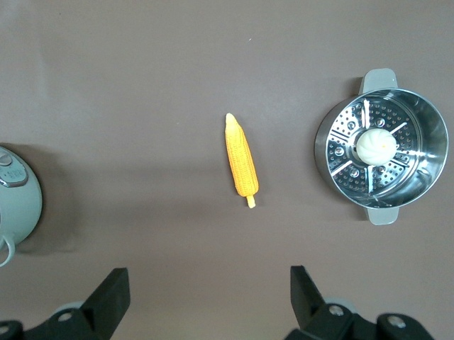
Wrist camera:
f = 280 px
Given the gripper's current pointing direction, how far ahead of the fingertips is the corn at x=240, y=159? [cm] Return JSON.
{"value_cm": 41.9}

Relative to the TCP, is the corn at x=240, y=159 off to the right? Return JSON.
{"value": true}

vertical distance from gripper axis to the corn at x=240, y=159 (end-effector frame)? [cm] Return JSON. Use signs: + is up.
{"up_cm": 3.7}

